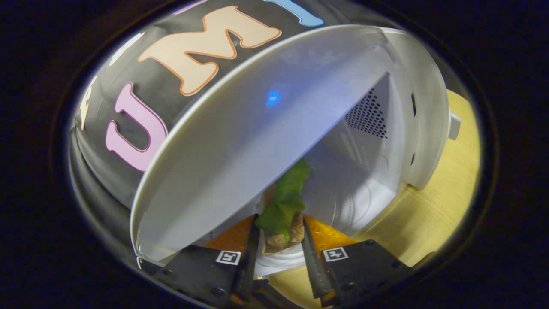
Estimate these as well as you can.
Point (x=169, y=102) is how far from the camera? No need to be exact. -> 0.27 metres or so.
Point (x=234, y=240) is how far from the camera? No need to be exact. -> 0.08 metres or so.
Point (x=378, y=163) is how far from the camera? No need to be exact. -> 0.13 metres or so.
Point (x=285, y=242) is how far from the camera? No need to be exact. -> 0.09 metres or so.
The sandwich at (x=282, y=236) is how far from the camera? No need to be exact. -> 0.09 metres or so.
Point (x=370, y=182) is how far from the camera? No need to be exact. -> 0.17 metres or so.
